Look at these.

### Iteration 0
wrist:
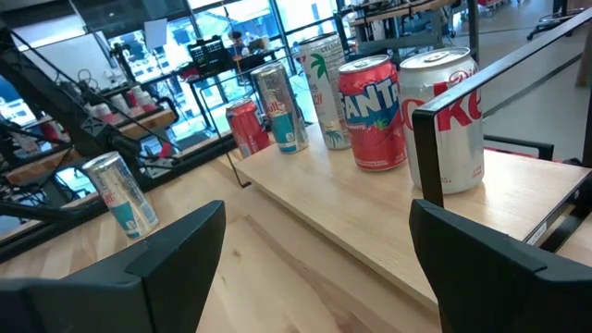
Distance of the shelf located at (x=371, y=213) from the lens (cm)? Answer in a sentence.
Measured from the camera, the shelf located at (x=371, y=213) is 30.1 centimetres away.
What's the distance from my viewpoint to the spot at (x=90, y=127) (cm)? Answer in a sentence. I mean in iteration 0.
The spot at (x=90, y=127) appears at a camera distance of 56.3 centimetres.
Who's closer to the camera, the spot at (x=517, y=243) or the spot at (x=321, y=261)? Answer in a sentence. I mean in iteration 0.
Checking the spot at (x=517, y=243) against the spot at (x=321, y=261), the one with less depth is the spot at (x=517, y=243).

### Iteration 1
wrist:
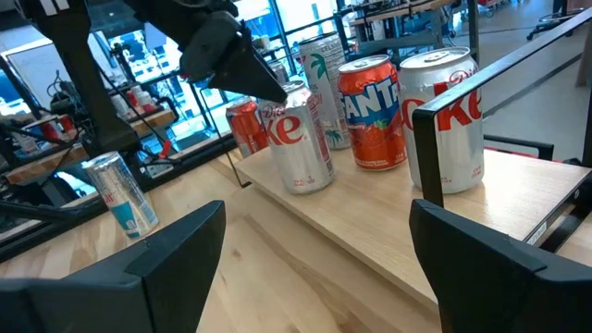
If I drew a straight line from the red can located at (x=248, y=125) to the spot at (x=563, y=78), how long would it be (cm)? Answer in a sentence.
The Euclidean distance from the red can located at (x=248, y=125) to the spot at (x=563, y=78) measures 303.7 centimetres.
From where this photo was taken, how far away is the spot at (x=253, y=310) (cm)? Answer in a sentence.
The distance between the lens and the spot at (x=253, y=310) is 29.2 centimetres.
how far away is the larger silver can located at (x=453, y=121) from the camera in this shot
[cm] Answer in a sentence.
From the viewpoint of this photo, the larger silver can located at (x=453, y=121) is 24.6 centimetres away.
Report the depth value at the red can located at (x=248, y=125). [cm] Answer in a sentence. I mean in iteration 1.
The red can located at (x=248, y=125) appears at a camera distance of 57.7 centimetres.

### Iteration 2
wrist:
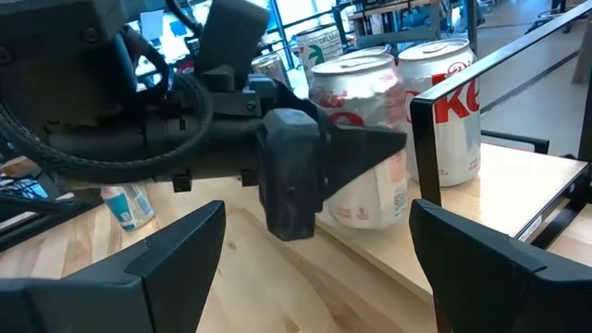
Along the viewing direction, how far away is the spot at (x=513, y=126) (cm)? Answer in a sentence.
In camera coordinates, the spot at (x=513, y=126) has a depth of 203.0 centimetres.
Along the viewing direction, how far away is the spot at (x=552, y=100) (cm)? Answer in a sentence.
The camera is separated from the spot at (x=552, y=100) by 217.2 centimetres.
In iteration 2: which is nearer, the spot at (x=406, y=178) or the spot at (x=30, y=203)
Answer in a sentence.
Comparing how far the spot at (x=406, y=178) and the spot at (x=30, y=203) are from the camera, the nearer is the spot at (x=406, y=178).

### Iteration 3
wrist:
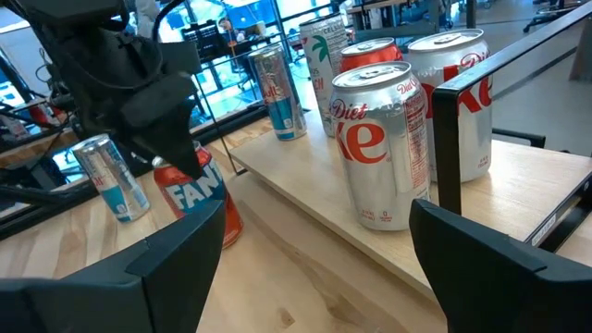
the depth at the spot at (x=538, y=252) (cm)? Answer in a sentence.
The spot at (x=538, y=252) sits 7.1 centimetres from the camera.
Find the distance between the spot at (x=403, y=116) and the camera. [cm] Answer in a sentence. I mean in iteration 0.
Seen from the camera, the spot at (x=403, y=116) lies at a depth of 28.0 centimetres.
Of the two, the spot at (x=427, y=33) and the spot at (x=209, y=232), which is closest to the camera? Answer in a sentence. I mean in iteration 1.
Of the spot at (x=427, y=33) and the spot at (x=209, y=232), the lower depth value goes to the spot at (x=209, y=232).
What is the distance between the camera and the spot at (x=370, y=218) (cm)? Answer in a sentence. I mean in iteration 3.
The spot at (x=370, y=218) has a depth from the camera of 25.2 centimetres.
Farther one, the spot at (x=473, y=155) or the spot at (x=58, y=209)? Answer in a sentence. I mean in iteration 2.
Of the two, the spot at (x=473, y=155) and the spot at (x=58, y=209), the farther is the spot at (x=58, y=209).
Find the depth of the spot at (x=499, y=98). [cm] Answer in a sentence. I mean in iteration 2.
Relative to the camera, the spot at (x=499, y=98) sits at a depth of 244.2 centimetres.
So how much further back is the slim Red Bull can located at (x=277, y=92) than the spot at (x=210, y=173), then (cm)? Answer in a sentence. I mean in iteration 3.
The depth gap between the spot at (x=210, y=173) and the farther slim Red Bull can located at (x=277, y=92) is 12.4 centimetres.
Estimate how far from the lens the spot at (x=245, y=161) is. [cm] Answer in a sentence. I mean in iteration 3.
From where the picture was taken, the spot at (x=245, y=161) is about 46.1 centimetres away.
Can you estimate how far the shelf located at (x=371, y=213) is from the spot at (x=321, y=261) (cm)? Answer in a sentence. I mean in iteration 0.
The actual distance between the spot at (x=321, y=261) and the shelf located at (x=371, y=213) is close to 7.6 centimetres.
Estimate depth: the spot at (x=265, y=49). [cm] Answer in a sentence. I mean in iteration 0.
The distance between the lens and the spot at (x=265, y=49) is 290.3 centimetres.
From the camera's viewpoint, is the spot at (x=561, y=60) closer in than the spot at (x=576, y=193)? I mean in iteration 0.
No.
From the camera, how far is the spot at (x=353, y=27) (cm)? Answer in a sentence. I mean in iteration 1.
The distance between the lens and the spot at (x=353, y=27) is 290.6 centimetres.
